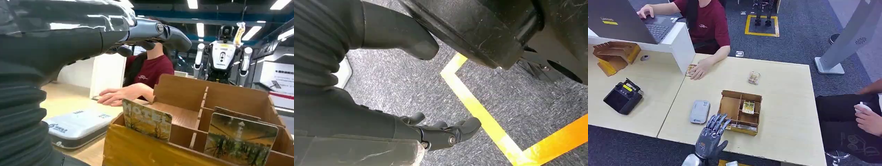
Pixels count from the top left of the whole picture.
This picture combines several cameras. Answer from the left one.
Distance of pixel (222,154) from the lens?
The depth is 14.6cm.

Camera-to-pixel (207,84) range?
Around 26.6cm.

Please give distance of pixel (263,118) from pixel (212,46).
approx 174.7cm

